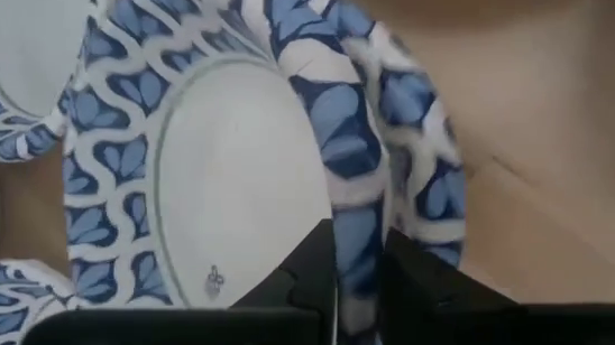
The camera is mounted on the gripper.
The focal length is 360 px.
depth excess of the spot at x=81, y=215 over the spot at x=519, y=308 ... 121 millimeters
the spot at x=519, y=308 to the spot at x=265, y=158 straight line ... 127 millimeters
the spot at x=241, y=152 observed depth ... 161 millimeters
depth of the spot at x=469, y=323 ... 49 millimeters
